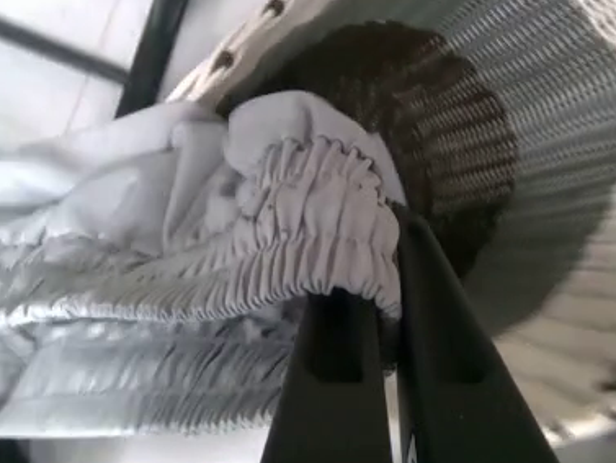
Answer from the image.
the camera and the spot at pixel (417, 18) more than 0.3 metres apart?
A: Yes
B: No

A: Yes

the camera and the spot at pixel (569, 64) more than 1.2 metres apart?
A: Yes
B: No

B: No

the camera and the spot at pixel (608, 77) more than 1 metre apart?
A: Yes
B: No

B: No

